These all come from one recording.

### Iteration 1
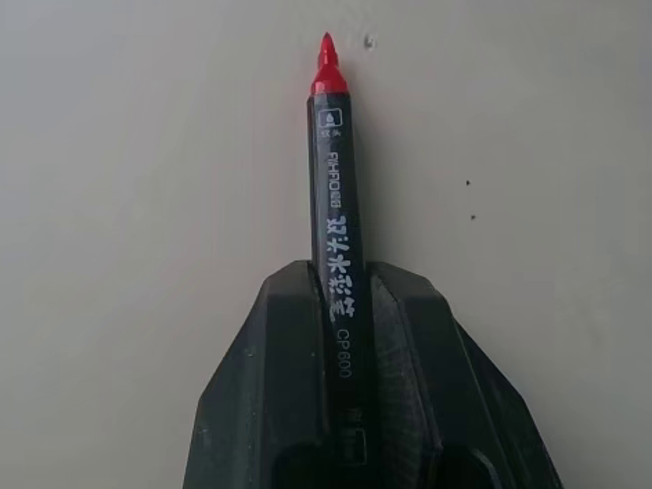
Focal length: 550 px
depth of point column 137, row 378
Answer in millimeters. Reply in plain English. The camera is 92 millimetres from point column 137, row 378.

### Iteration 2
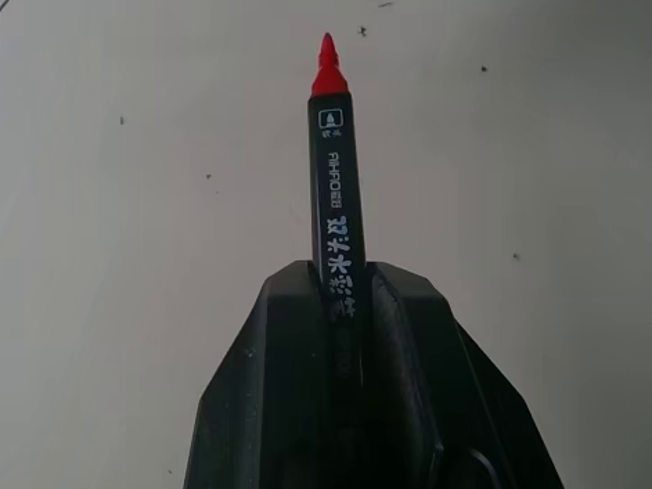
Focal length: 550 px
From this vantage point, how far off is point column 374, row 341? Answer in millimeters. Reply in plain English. Looks like 83 millimetres.
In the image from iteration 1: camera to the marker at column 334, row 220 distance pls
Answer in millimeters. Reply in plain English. Looks like 98 millimetres.

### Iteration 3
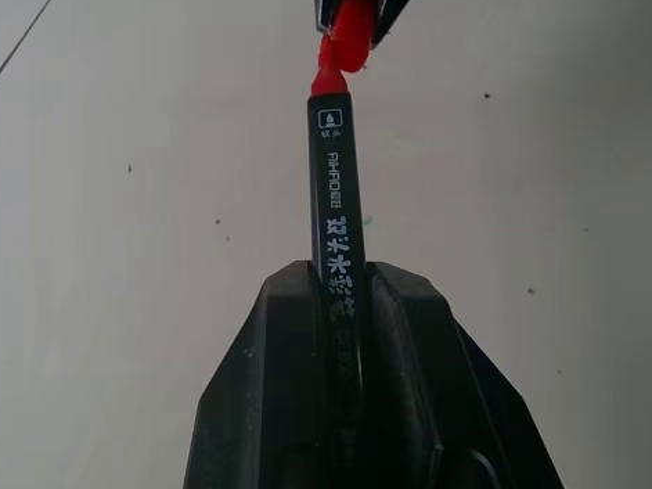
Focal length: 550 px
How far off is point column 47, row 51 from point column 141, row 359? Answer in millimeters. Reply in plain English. Around 163 millimetres.
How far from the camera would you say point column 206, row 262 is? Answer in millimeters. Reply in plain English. About 162 millimetres from the camera.
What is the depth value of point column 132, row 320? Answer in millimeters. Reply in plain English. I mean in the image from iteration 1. Roughly 97 millimetres.
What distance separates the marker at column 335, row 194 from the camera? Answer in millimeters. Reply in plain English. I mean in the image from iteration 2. Looks like 95 millimetres.

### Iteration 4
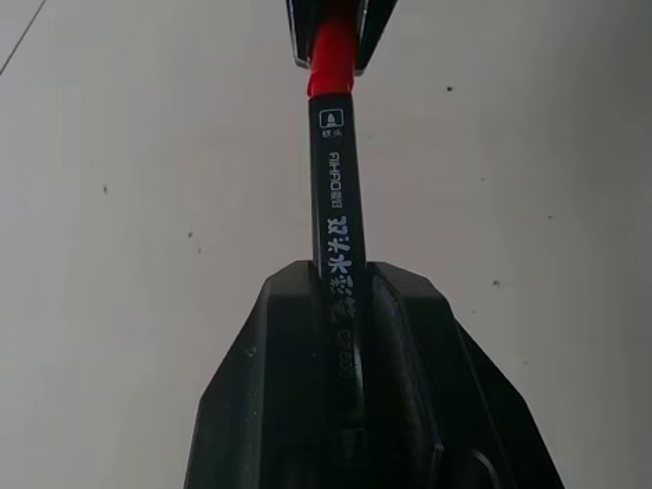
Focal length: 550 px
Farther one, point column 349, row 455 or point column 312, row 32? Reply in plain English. The farther one is point column 312, row 32.
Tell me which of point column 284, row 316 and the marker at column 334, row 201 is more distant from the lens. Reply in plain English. The marker at column 334, row 201 is further away.
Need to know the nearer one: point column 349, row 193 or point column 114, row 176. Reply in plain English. Point column 349, row 193 is closest.
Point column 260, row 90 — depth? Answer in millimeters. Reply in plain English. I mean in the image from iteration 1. Roughly 126 millimetres from the viewpoint.

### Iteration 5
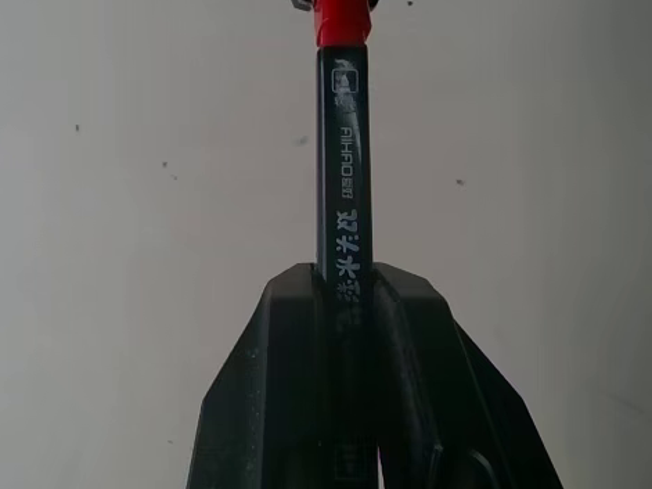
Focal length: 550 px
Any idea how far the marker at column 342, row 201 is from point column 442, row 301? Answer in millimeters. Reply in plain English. Best guess: 24 millimetres.

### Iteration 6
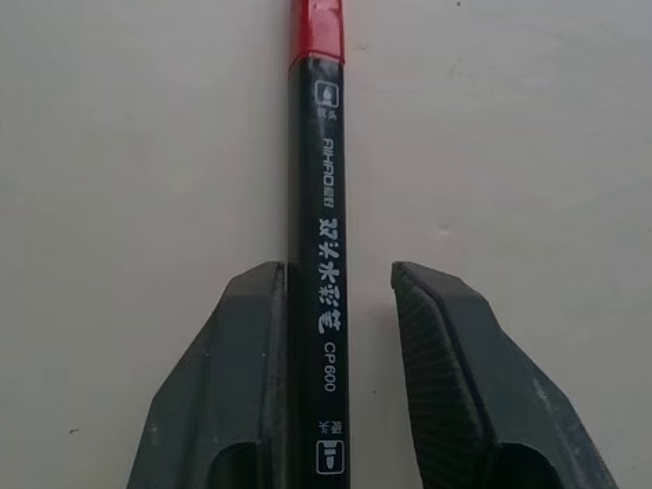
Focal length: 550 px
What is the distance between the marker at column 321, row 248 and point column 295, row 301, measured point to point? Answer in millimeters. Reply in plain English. Around 11 millimetres, point to point.
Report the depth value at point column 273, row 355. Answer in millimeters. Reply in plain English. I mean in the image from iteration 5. About 67 millimetres from the camera.
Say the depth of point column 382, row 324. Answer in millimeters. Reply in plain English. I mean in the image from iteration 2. 79 millimetres or so.
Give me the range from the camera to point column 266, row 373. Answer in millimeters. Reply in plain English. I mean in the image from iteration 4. Close to 64 millimetres.
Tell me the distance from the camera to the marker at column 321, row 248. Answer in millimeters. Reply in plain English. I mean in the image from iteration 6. That's 98 millimetres.
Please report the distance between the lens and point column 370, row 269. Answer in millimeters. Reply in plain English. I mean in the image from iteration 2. Depth: 89 millimetres.
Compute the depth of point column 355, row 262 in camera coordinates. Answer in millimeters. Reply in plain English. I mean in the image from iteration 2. Estimated at 89 millimetres.
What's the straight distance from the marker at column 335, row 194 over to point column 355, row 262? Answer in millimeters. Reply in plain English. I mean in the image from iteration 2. Straight line: 13 millimetres.
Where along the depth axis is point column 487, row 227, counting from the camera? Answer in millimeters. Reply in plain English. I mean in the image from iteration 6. About 117 millimetres.
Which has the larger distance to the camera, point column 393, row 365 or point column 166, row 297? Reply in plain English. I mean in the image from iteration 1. Point column 166, row 297 is further.
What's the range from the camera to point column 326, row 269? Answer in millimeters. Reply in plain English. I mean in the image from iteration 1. 94 millimetres or so.
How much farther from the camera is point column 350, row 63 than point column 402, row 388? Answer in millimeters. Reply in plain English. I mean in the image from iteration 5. I'd say 26 millimetres.
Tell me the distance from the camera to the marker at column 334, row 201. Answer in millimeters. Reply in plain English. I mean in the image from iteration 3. The camera is 94 millimetres from the marker at column 334, row 201.
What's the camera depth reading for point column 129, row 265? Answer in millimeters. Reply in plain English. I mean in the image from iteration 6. Close to 100 millimetres.
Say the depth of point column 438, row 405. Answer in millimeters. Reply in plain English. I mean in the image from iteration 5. Around 63 millimetres.
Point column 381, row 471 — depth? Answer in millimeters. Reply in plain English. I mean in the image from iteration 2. Maybe 75 millimetres.
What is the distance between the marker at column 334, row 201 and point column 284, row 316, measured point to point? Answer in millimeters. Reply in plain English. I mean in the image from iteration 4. approx 28 millimetres
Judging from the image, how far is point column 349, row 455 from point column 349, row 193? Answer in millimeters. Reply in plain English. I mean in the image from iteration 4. About 42 millimetres apart.
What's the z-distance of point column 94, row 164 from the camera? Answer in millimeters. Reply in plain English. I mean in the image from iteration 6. Approximately 103 millimetres.
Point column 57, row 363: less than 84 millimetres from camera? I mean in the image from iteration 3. no
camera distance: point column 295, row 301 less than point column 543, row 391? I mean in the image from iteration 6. no
